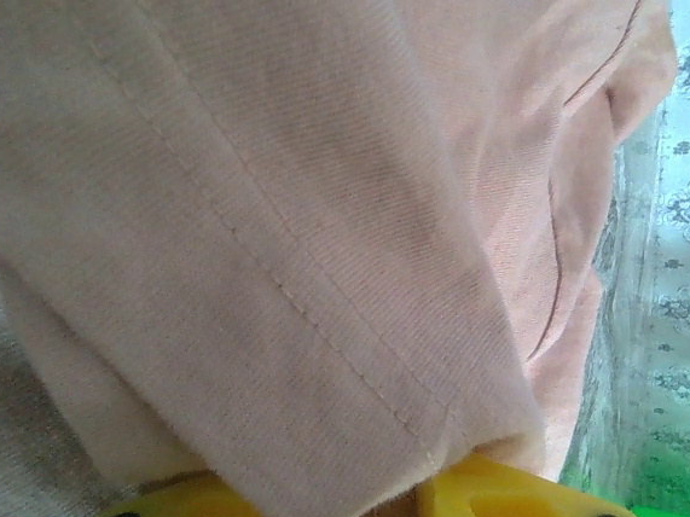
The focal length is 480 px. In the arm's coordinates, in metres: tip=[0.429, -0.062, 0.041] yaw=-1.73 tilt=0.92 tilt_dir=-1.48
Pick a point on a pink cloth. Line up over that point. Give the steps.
Pink cloth: at (290, 232)
Going straight down, the gripper lands at: (286, 430)
Offset right in the image: about -0.022 m
Offset up in the image: about 0.049 m
Image right, in the arm's axes = (cos(yaw), sin(yaw)) = (cos(-1.73), sin(-1.73)) = (-0.159, -0.987)
Image up, in the arm's axes = (-sin(yaw), cos(yaw)) = (0.987, -0.159)
Move = offset right * image right + offset up * image up = -0.022 * (-0.159, -0.987) + 0.049 * (0.987, -0.159) = (0.052, 0.014) m
New position = tip + move = (0.429, -0.062) + (0.052, 0.014) = (0.481, -0.048) m
Distance to move = sqrt(0.052^2 + 0.014^2) = 0.054 m
Lined up already (within 0.02 m)? 0.054 >= 0.02, so no
